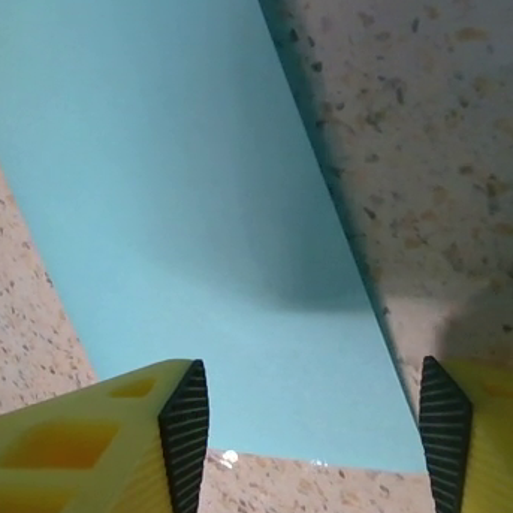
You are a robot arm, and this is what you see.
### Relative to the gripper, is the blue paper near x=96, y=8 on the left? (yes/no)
yes

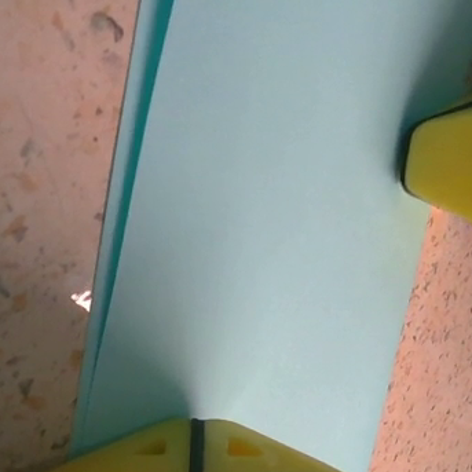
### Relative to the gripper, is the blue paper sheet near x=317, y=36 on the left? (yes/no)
no

